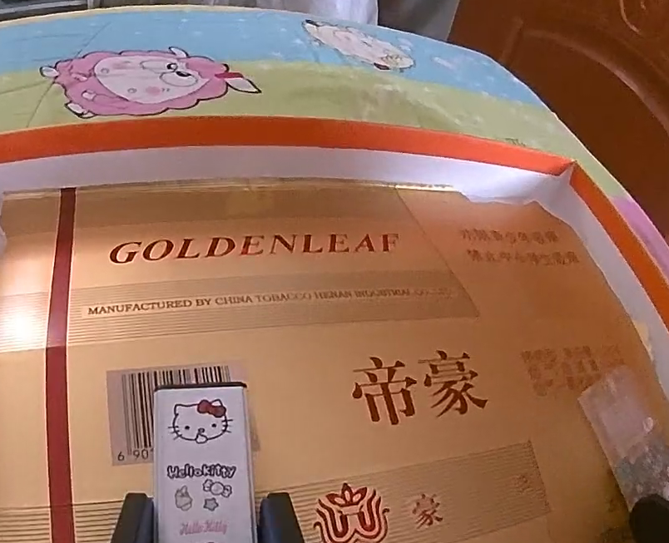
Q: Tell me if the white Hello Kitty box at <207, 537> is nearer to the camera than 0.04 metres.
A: no
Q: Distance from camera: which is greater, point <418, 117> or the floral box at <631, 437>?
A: I think point <418, 117>.
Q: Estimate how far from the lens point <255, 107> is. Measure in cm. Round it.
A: Around 28 centimetres.
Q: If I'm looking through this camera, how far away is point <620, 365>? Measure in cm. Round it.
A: 20 centimetres.
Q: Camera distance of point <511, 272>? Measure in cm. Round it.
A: Maybe 22 centimetres.
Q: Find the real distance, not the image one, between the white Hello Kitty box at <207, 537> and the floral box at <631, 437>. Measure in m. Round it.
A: They're about 0.15 metres apart.
